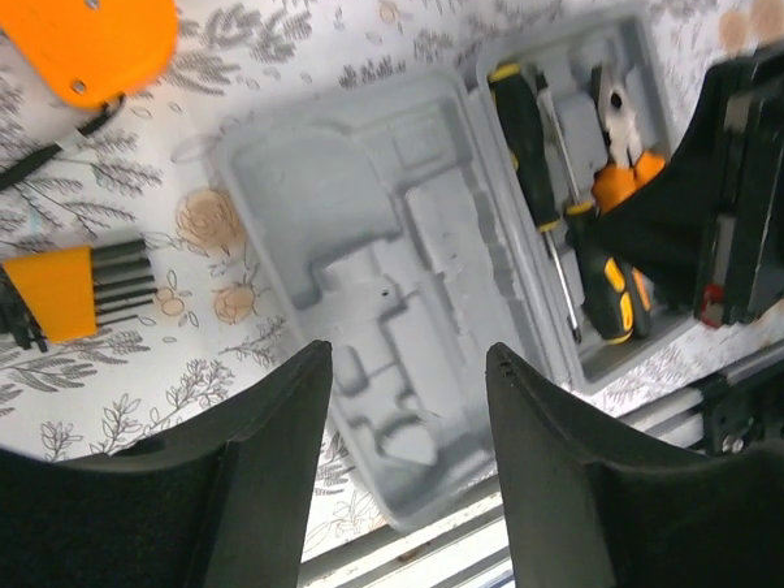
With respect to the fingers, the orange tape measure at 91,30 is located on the left.
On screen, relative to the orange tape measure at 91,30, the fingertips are lower.
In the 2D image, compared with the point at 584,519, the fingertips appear higher.
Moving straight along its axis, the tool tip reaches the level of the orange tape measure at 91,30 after 108 millimetres.
